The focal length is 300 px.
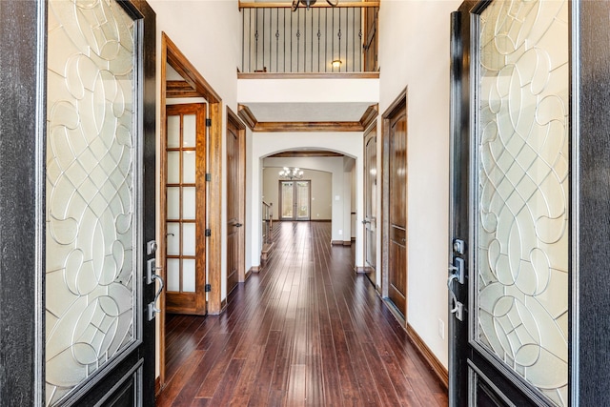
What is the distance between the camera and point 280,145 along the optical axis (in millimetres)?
5316

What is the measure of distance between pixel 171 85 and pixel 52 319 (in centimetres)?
278

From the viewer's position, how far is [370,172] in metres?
4.80

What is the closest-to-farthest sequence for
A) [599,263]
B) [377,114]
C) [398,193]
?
[599,263] → [398,193] → [377,114]

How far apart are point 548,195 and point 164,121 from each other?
2.23 metres

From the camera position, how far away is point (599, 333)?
0.73 meters

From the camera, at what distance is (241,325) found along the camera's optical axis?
3.11m

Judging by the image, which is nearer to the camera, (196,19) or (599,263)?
(599,263)

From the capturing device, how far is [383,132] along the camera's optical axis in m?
3.89

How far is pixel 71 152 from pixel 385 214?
3.38m

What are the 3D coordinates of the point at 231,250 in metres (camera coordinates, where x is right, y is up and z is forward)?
(-1.02, -0.64, 4.11)

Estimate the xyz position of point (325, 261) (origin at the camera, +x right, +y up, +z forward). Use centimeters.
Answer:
(43, -123, 632)

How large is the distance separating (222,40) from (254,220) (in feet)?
9.59

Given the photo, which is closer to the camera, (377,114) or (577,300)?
(577,300)

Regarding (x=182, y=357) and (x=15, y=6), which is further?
(x=182, y=357)

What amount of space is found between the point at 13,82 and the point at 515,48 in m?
1.68

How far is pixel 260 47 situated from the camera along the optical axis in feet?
24.2

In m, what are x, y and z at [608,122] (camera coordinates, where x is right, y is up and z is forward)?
(0.72, 0.19, 0.71)

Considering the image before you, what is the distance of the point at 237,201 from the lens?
451 centimetres

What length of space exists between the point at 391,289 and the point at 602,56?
11.0 feet

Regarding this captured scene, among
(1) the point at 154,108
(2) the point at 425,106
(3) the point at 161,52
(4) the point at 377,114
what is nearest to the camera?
(1) the point at 154,108

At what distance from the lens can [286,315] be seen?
3393mm

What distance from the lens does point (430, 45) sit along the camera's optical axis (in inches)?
93.0
